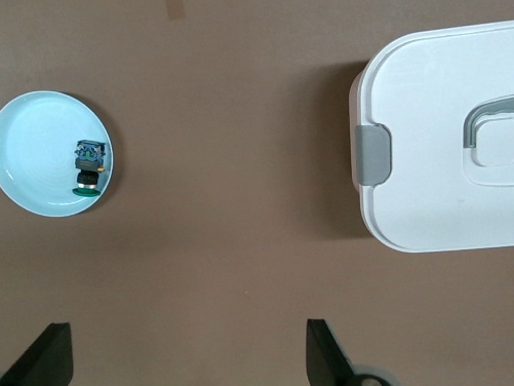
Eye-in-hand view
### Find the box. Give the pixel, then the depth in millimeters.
(x=459, y=133), 410 mm

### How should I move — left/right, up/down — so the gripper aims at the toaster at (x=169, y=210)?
no toaster in view

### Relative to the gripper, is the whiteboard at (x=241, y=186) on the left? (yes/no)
not in the image

